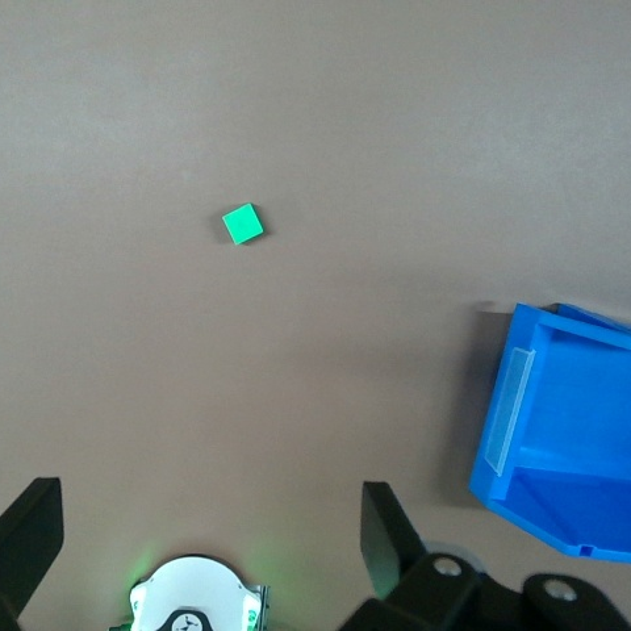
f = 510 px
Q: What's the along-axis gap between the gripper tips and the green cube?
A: 412 millimetres
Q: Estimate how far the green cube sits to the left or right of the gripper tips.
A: 7 millimetres right
